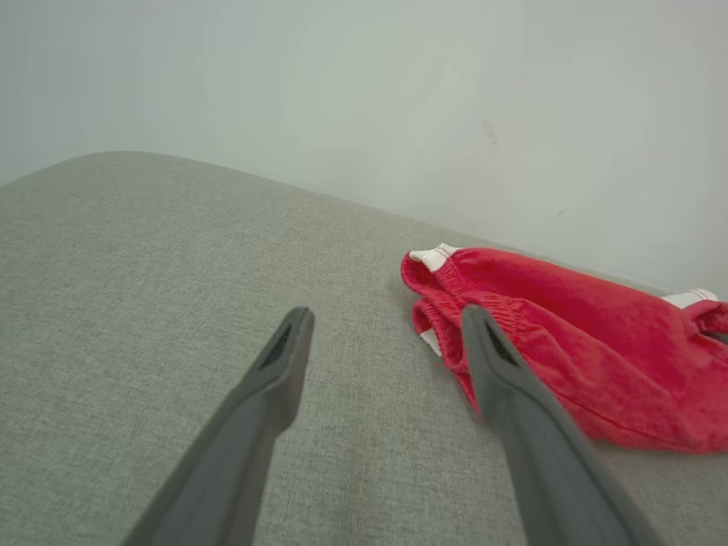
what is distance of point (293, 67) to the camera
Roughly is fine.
0.51 m

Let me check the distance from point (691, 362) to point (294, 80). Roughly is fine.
0.54 m

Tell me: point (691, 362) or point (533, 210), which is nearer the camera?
point (691, 362)

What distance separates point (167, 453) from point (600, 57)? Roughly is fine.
0.61 m

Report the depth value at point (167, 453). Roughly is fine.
0.15 m

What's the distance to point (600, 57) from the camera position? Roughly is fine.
0.46 m

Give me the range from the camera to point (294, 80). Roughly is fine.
0.52 m

